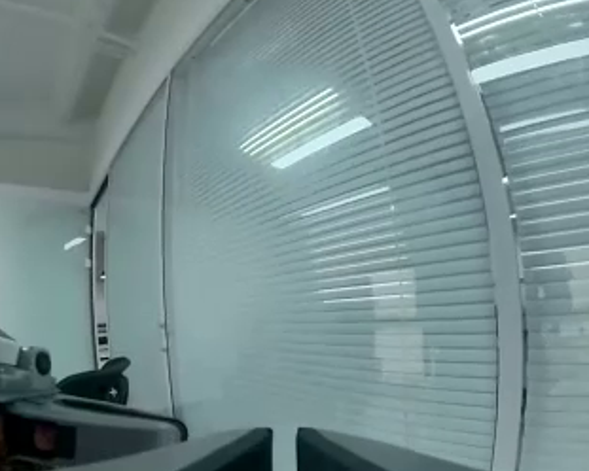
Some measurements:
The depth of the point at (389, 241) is 49 cm.
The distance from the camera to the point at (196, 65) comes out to 114 cm.
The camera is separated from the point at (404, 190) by 48 cm.
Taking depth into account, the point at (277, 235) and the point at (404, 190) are 31 cm apart.
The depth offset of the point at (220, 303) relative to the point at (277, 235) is 13 cm.
